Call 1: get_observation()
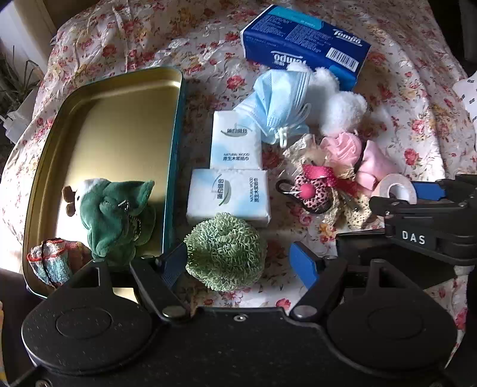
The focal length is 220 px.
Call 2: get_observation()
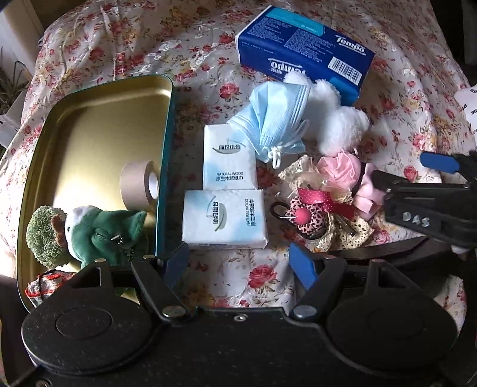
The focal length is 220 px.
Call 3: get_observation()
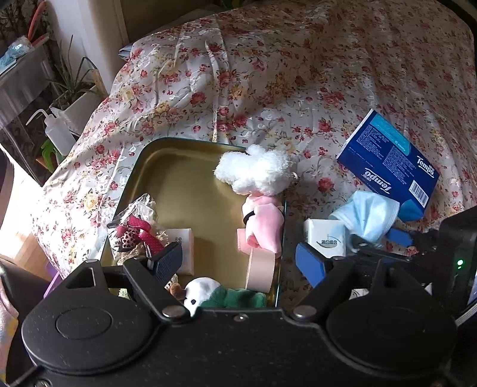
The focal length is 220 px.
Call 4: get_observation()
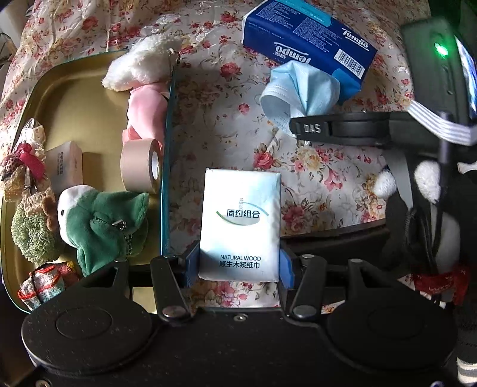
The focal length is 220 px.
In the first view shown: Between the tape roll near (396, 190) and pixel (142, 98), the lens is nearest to the tape roll near (396, 190).
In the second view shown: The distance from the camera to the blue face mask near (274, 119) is 19.8 centimetres.
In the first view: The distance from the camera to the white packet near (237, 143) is 22.2 centimetres.
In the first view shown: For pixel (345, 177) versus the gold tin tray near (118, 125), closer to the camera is pixel (345, 177).
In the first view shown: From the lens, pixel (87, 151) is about 24.7 centimetres away.
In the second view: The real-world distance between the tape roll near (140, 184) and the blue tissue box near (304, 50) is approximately 22.1 centimetres.
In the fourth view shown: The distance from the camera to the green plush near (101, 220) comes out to 13.8 centimetres.
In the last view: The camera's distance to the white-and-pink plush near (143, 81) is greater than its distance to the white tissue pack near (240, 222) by 5.2 centimetres.
